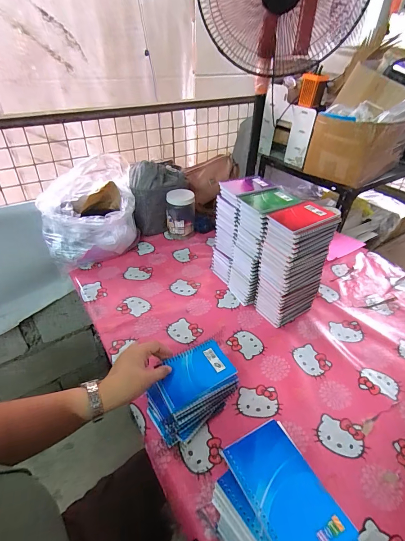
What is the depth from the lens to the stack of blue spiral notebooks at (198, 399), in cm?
56.1
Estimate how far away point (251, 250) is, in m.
0.744
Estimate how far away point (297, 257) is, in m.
0.689
